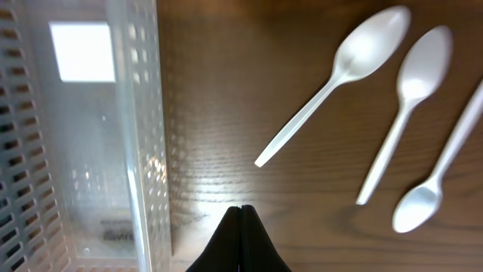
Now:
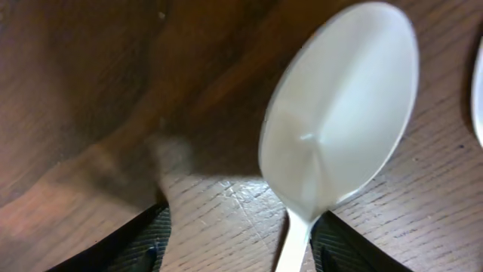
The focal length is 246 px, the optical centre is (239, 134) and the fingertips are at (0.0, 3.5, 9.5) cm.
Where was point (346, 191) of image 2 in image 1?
[358, 75]
